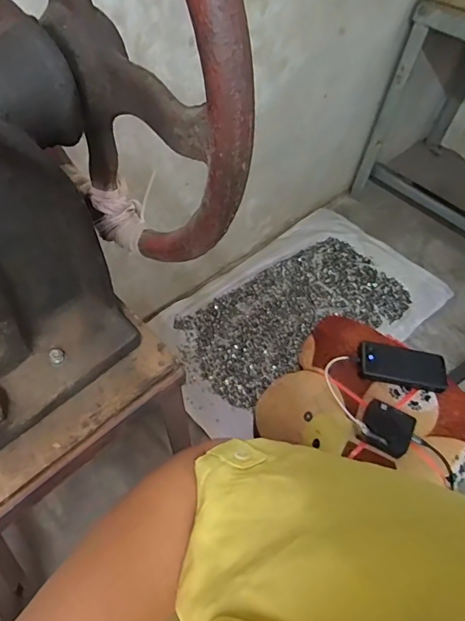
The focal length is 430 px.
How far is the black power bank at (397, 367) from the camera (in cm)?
81.6
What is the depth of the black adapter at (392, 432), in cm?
73.6
